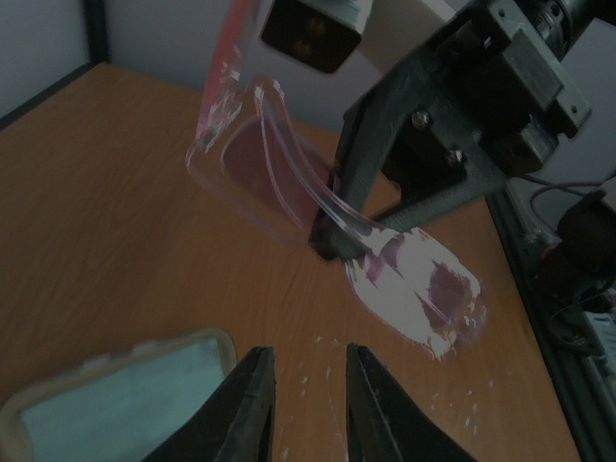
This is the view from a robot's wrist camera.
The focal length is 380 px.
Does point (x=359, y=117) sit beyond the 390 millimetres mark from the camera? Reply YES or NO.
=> NO
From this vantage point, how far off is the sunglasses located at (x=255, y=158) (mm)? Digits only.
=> 143
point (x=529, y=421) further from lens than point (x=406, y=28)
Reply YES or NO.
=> YES
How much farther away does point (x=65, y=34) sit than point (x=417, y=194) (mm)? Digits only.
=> 417
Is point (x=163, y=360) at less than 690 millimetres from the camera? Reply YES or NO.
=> YES
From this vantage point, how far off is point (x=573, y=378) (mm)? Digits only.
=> 424
